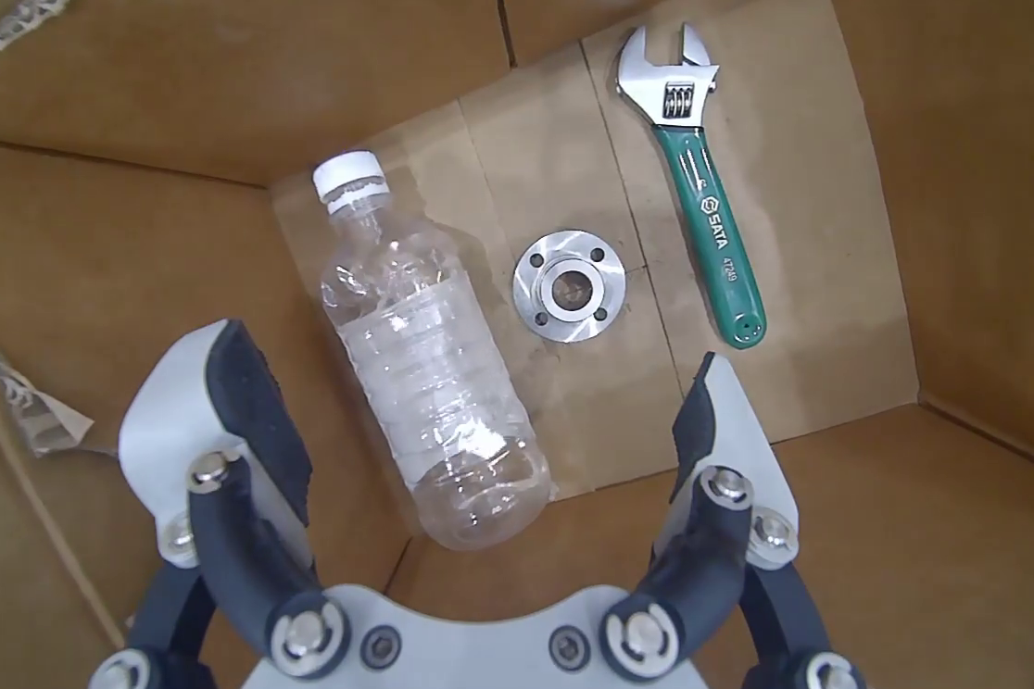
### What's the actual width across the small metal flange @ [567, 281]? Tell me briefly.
Edge to edge, the small metal flange @ [567, 281] spans 56 mm.

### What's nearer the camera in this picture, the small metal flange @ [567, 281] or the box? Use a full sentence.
Looking at the small metal flange @ [567, 281] and the box, the camera sits closer to the box.

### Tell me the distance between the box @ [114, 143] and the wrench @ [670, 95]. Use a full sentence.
The actual distance between the box @ [114, 143] and the wrench @ [670, 95] is close to 227 mm.

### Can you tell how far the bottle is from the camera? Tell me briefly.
The bottle is at a depth of 193 mm.

